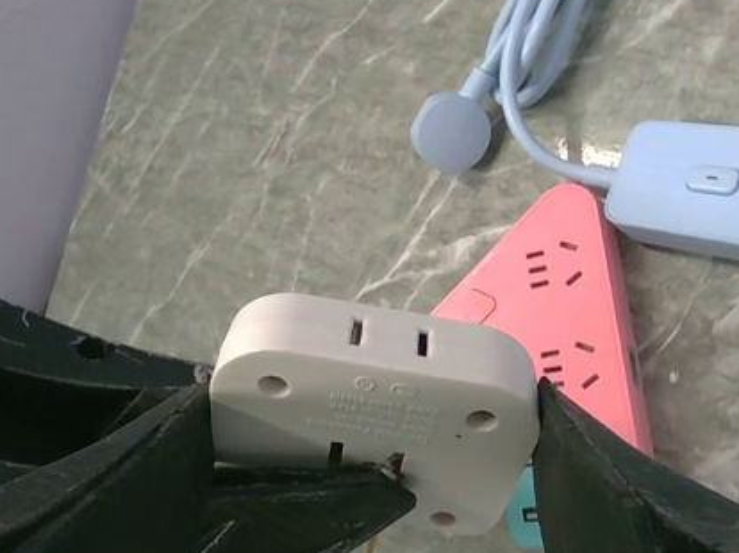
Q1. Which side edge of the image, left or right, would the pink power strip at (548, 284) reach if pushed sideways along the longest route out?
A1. left

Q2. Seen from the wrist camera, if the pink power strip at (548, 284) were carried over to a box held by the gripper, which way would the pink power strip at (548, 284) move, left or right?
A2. left

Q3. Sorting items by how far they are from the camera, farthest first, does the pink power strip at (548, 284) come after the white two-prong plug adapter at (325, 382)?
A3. no

